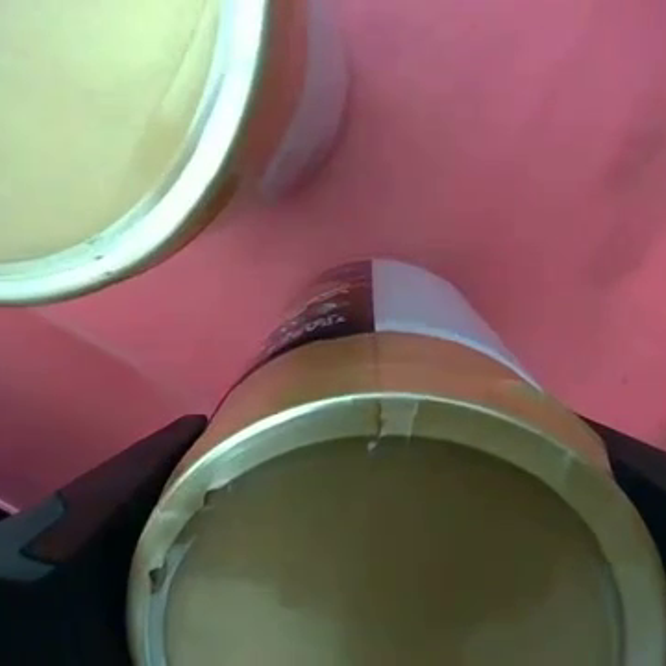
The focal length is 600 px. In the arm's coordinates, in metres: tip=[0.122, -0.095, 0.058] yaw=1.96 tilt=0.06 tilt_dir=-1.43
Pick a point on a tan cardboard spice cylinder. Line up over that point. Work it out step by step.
Tan cardboard spice cylinder: pixel (391, 518)
Where the gripper would land: (367, 443)
Error right in the picture: about 0.002 m
Error up in the picture: about 0.015 m, after correcting for the viewing angle (in raw pixels, the point is below the landing spot)
Picture right, in the arm's axes = (cos(yaw), sin(yaw)) = (cos(1.96), sin(1.96)) = (-0.379, 0.925)
Picture up, in the arm's axes = (-sin(yaw), cos(yaw)) = (-0.925, -0.379)
Move = error right * picture right + error up * picture up = 0.002 * (-0.379, 0.925) + 0.015 * (-0.925, -0.379) = (-0.015, -0.004) m
Target = tip + move = (0.122, -0.095) + (-0.015, -0.004) = (0.107, -0.099) m
Distance to move = sqrt((-0.015)^2 + (-0.004)^2) = 0.016 m
Lined up before moving (within 0.02 m)? 0.016 < 0.02, so yes
